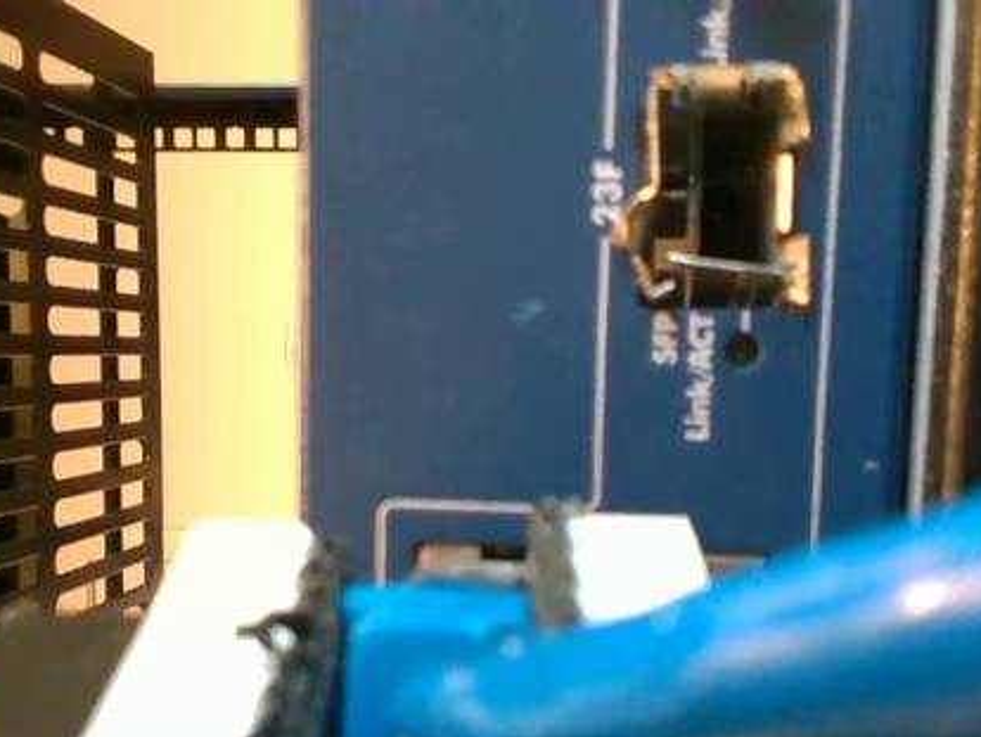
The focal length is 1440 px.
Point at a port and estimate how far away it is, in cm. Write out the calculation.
Position in the image: (709, 235)
Endpoints: (713, 67), (713, 306)
Apparent size = 306 - 67 = 239 px
Physical size ≈ 1.6 cm
Depth = focal length * physical size / apparent size = 1440 * 1.6 / 239 = 9.6 cm
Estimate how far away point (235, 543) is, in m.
0.100
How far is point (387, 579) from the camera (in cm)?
10.8
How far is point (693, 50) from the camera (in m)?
0.100
